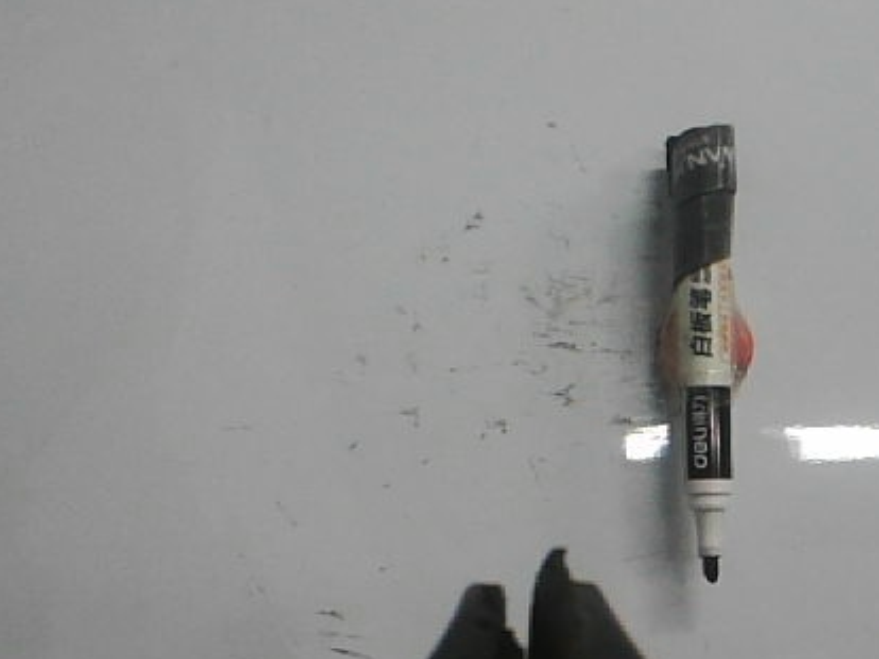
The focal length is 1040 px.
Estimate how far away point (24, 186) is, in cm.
34.4
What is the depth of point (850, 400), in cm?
34.5
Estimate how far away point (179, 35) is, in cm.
34.7
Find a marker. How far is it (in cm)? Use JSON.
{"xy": [703, 360], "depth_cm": 31.3}
